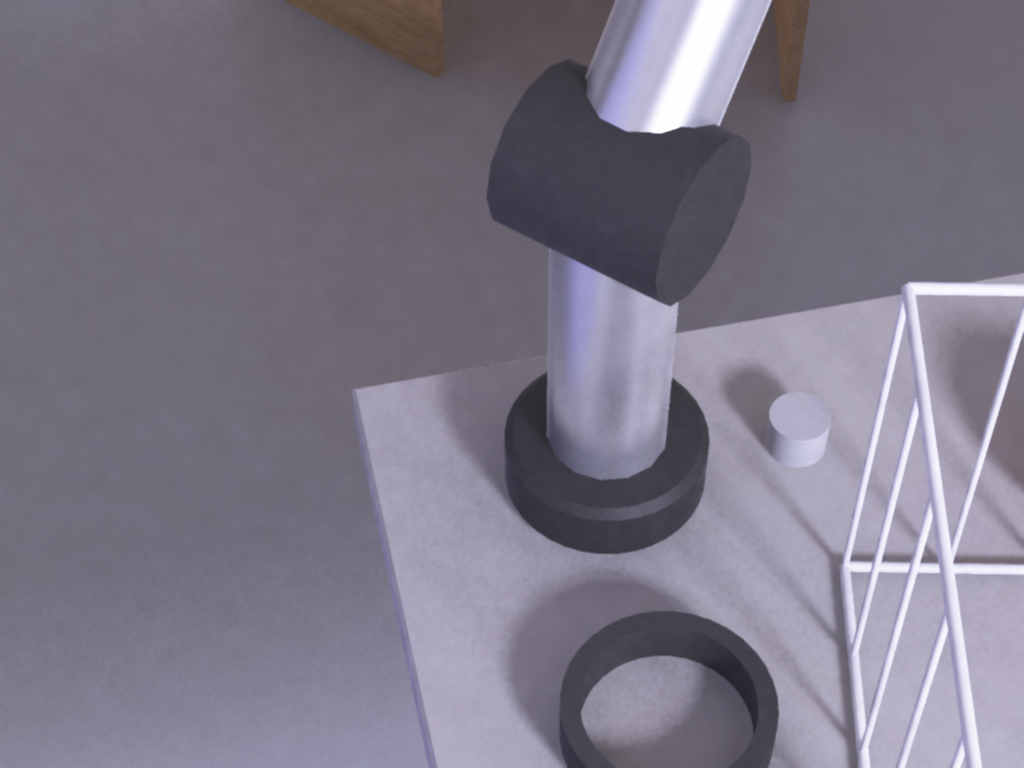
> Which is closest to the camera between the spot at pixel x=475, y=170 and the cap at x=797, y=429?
the cap at x=797, y=429
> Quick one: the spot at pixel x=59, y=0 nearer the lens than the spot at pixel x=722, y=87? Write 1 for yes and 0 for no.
0
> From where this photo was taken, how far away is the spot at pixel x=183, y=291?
1.94 metres
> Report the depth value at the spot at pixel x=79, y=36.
2.19 metres
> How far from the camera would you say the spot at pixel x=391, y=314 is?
1.92 metres
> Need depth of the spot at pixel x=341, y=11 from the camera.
2.16 metres
